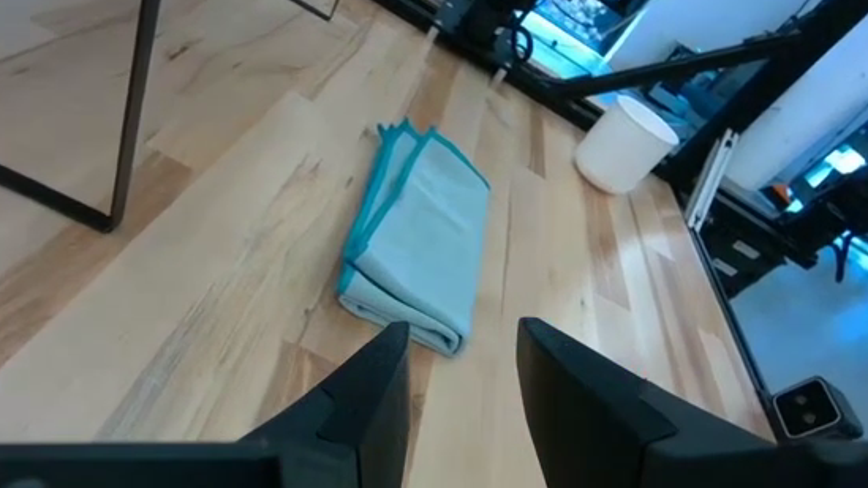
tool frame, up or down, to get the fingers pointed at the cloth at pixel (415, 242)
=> down
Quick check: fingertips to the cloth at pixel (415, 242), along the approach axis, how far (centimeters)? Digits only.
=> 23.4
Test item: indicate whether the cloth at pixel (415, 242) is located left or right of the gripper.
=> left
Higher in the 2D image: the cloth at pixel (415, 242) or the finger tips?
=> the cloth at pixel (415, 242)
